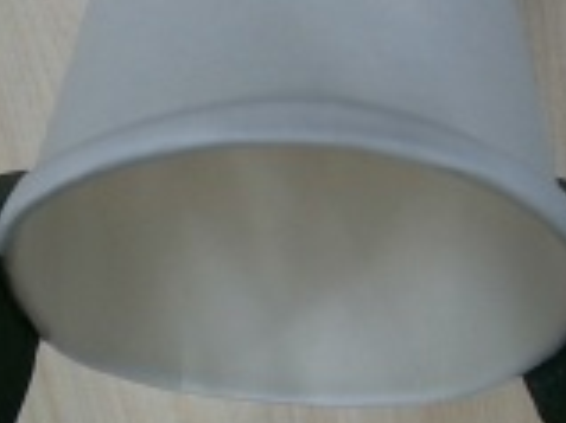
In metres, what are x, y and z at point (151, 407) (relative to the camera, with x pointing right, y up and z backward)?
(-0.038, -0.055, -0.218)

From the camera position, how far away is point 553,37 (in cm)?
17.8

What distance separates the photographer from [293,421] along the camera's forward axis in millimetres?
214

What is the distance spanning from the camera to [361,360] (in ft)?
0.291

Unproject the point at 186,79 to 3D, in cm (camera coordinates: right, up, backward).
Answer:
(-0.7, 1.0, -5.7)

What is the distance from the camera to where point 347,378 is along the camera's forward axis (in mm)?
89

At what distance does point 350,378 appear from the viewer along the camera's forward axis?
89 mm

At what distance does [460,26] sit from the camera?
0.066 metres

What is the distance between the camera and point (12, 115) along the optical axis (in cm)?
19.7

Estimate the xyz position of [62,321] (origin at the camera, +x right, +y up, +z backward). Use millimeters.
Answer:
(-24, -12, -83)

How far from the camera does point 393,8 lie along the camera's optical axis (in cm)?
6.2

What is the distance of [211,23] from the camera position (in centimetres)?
6.0
